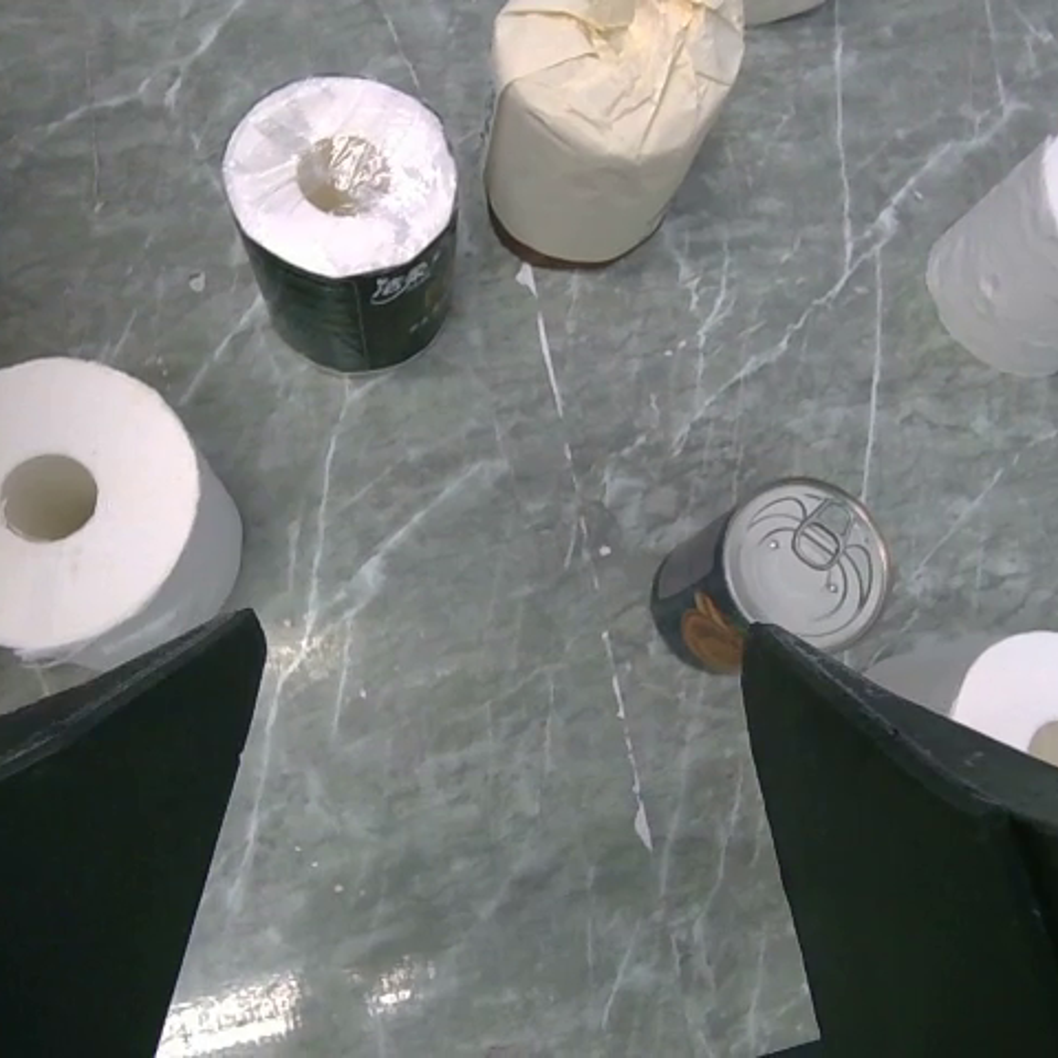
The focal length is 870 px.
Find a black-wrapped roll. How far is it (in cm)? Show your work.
Position in the image: (338, 170)
Edges: (306, 80), (403, 359)
Apparent span = sqrt((403 - 306)^2 + (359 - 80)^2) = 295 px
True span: about 13.2 cm
Distance from the camera = focal length * true span / apparent span = 870 * 13.2 / 295 = 38.9 cm
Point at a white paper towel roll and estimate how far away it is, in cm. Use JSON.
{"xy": [62, 523], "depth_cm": 33.3}
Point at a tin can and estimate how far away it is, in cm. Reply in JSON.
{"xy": [796, 560], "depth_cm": 35.5}
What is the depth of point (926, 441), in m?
0.500
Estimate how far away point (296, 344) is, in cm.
43.5
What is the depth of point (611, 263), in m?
0.496
